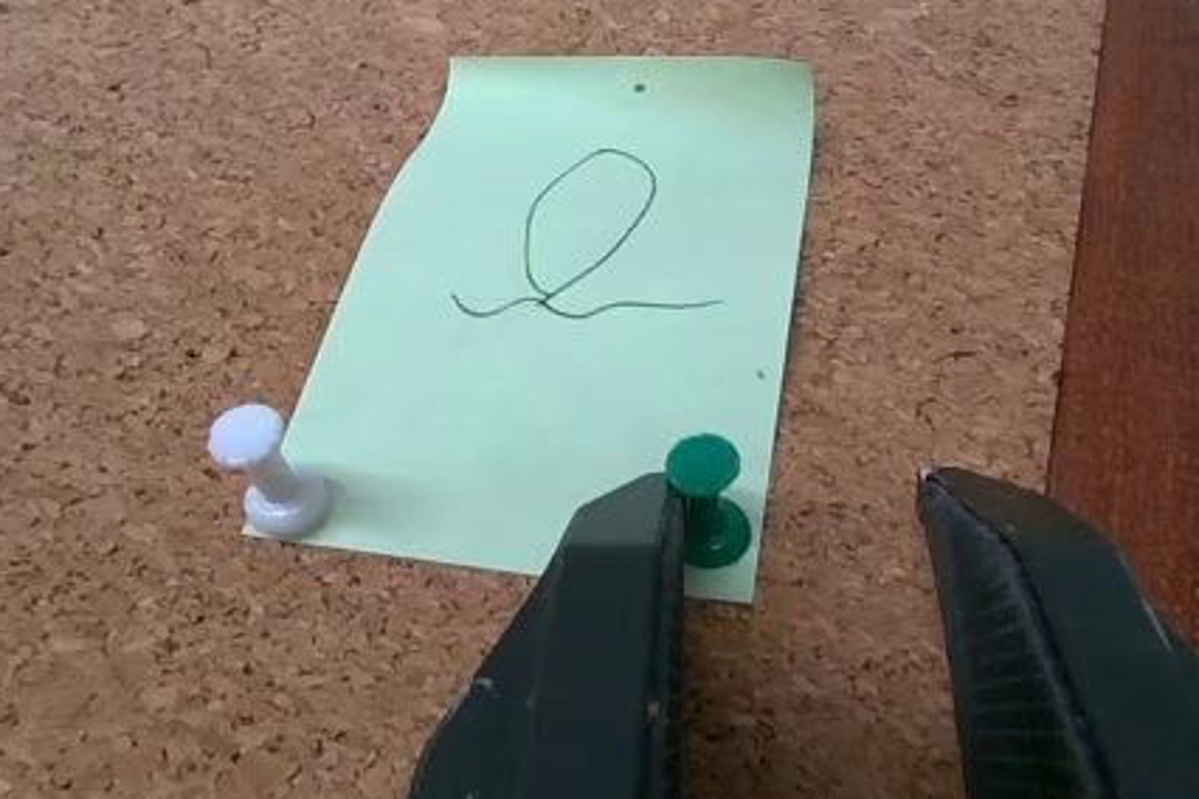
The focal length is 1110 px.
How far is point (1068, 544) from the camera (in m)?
0.081
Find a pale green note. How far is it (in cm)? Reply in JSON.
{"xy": [460, 429], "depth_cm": 11.4}
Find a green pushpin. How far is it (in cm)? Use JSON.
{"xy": [702, 465], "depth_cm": 9.7}
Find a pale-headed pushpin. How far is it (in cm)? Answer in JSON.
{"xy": [285, 499], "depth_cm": 10.4}
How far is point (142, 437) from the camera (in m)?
0.114
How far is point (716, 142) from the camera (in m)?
0.142
